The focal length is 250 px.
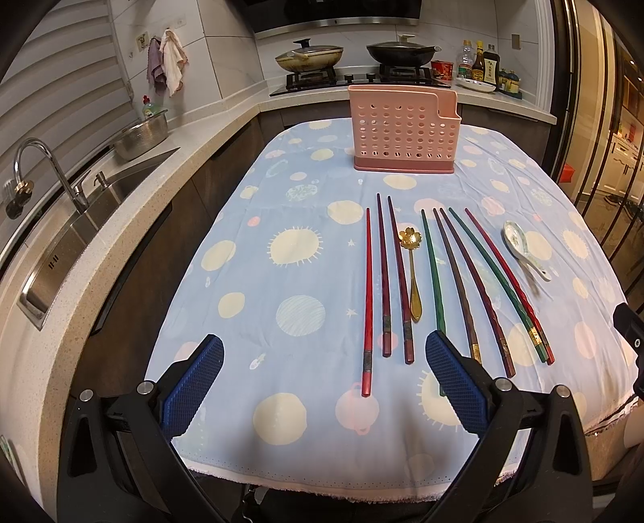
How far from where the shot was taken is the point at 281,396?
0.185 metres

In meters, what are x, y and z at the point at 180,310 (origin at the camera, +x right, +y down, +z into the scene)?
(-0.171, 0.060, 0.259)

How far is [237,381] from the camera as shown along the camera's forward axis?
7.76 inches

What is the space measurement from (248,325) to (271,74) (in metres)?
1.504

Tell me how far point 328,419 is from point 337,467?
43mm

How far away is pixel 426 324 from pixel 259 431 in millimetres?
177

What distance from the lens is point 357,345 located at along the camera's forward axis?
210mm

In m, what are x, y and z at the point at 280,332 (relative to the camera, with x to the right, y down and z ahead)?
(-0.040, 0.068, 0.228)

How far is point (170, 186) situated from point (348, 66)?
1.256 m

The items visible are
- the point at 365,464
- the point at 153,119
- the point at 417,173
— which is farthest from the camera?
the point at 153,119

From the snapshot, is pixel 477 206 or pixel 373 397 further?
pixel 477 206

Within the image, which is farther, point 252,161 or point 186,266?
point 252,161

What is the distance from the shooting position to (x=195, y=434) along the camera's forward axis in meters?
0.161

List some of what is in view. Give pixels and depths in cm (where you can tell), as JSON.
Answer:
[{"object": "steel colander", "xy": [141, 135], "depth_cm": 63.4}, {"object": "gold flower spoon", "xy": [411, 270], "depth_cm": 25.7}, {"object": "blue dotted tablecloth", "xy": [298, 225], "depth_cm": 32.8}, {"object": "white ceramic spoon", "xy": [523, 252], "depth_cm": 24.4}, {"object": "pink perforated utensil holder", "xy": [405, 131], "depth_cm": 34.2}, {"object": "faucet", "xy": [78, 200]}]

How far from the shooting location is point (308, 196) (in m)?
0.372

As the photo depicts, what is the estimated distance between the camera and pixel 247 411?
17.7cm

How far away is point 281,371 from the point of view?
201mm

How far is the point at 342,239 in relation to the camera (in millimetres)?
300
